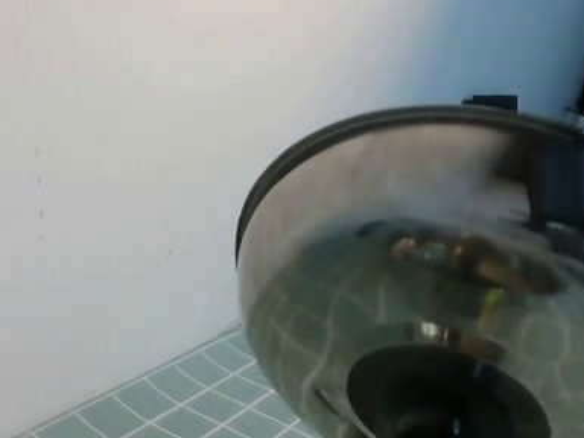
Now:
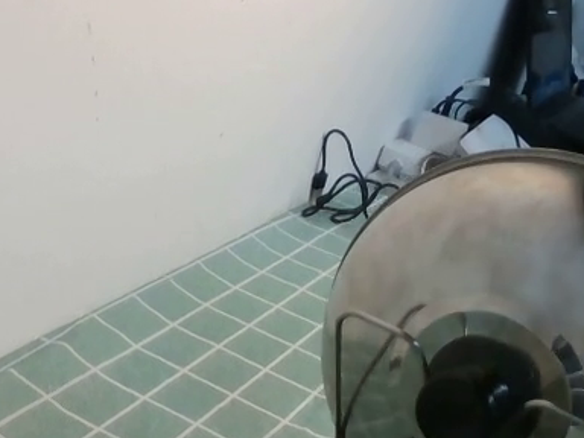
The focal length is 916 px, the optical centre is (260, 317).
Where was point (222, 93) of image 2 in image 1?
[170, 214]
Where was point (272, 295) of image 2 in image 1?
[218, 413]
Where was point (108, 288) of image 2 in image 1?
[48, 405]
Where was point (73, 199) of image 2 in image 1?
[14, 318]
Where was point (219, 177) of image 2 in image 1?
[167, 294]
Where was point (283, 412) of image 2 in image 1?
out of view
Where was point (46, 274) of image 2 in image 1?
out of view
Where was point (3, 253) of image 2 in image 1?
out of view
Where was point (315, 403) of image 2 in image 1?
out of view
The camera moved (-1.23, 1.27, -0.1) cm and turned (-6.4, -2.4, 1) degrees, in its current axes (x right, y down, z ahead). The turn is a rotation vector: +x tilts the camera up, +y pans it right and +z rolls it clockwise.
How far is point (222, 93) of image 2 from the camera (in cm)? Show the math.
In image 1: (170, 214)
Lens distortion: small
Corrected for the turn = (170, 214) rotated by (6.4, 2.4, -1) degrees = (205, 110)
Parallax in x = 205 - 222 = -17 px
Pixels from centre = 205 - 260 = -55 px
Depth = (focal length * move right - pixels from centre * move ahead) / parallax = (916 * (-1.23) - (-55) * (-0.1)) / (-17) = (-1126.68 - 5.5) / (-17) = -1132.18 / (-17) = 66.6 cm
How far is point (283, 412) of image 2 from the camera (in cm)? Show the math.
In image 1: out of view, so can't triangulate
Depth by eye: about 62.2 cm
